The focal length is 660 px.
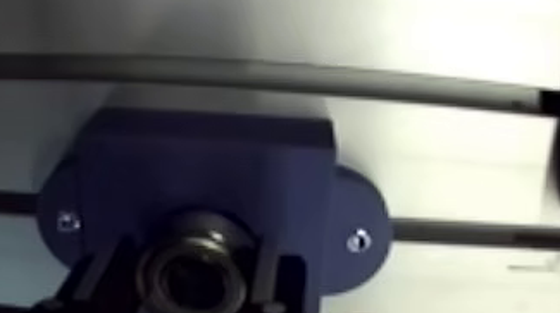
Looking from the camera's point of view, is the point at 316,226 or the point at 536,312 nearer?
the point at 316,226

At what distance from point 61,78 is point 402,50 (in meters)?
0.109

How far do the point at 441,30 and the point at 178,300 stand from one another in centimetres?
11.1

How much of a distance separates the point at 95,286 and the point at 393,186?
106mm

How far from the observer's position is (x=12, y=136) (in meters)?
0.212

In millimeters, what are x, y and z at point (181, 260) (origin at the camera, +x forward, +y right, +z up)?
(175, -26, -28)

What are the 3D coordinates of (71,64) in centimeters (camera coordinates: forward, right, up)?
(20.8, -6.8, 3.1)

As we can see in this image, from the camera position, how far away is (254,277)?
0.162 m

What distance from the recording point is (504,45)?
0.195 metres

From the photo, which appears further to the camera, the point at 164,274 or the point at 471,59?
the point at 471,59

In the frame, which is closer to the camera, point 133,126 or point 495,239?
point 133,126

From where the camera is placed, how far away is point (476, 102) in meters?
0.210

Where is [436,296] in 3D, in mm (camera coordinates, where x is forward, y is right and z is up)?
(231, 57, -51)

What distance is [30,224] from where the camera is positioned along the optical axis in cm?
22.4

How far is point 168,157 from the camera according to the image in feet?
0.614

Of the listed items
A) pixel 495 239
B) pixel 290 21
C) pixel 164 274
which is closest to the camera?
pixel 164 274

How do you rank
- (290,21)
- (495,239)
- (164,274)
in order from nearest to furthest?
1. (164,274)
2. (290,21)
3. (495,239)

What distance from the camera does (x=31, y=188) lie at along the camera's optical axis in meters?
0.219

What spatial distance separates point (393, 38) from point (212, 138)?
6.2 centimetres

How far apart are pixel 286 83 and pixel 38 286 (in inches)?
4.76

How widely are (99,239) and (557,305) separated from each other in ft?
0.551

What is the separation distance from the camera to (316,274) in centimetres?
19.9

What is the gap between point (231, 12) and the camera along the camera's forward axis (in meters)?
0.195
